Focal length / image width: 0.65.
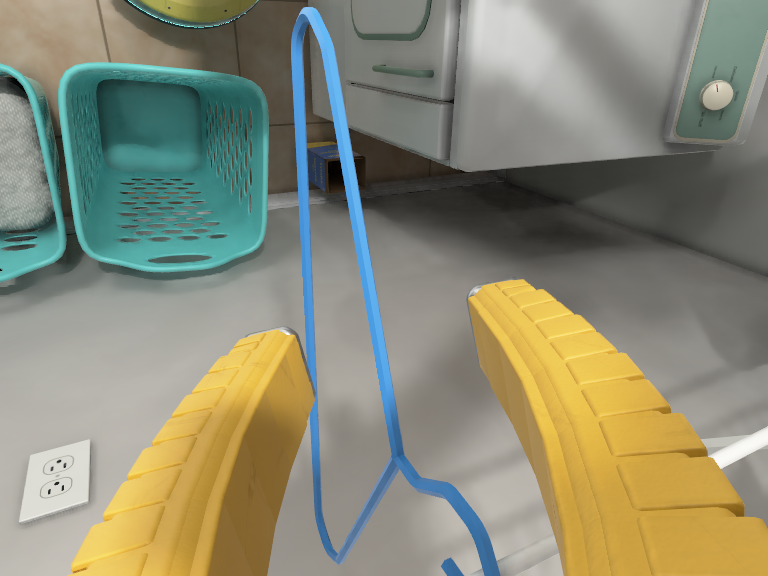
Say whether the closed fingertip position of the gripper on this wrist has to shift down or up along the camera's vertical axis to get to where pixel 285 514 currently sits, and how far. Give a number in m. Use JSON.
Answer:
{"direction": "down", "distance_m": 0.243}

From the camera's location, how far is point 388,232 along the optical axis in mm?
1452

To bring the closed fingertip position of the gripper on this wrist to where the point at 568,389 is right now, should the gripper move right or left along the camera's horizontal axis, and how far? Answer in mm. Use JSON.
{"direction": "right", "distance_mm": 33}

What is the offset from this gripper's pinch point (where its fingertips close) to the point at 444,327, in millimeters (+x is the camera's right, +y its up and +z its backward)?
(115, -56, -811)

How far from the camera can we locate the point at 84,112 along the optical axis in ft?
3.823

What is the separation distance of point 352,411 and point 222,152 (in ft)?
3.018

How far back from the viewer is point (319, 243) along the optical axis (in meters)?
1.367

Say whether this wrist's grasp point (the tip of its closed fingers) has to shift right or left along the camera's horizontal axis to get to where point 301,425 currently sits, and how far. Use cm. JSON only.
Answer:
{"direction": "left", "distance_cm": 2.6}

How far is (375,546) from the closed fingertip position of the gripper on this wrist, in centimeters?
46.7

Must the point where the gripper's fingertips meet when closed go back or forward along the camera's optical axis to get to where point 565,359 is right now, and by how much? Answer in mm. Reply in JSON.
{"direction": "back", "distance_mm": 61}

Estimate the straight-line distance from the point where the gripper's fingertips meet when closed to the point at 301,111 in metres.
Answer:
0.194

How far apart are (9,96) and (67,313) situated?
0.437 metres

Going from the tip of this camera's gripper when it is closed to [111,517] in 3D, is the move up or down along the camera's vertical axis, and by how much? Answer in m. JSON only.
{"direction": "down", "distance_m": 0.021}

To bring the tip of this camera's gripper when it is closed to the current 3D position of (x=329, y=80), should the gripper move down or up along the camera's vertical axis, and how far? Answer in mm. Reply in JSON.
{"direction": "up", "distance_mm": 122}

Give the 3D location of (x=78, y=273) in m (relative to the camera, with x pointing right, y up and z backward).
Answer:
(-0.705, 0.033, -1.172)

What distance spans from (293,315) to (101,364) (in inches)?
13.46

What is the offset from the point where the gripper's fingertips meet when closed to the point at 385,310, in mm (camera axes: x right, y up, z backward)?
(1, -26, -868)

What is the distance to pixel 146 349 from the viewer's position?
2.933 ft

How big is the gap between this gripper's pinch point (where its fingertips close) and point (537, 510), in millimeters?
528

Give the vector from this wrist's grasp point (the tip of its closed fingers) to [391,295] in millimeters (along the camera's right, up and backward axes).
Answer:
(15, 4, -929)
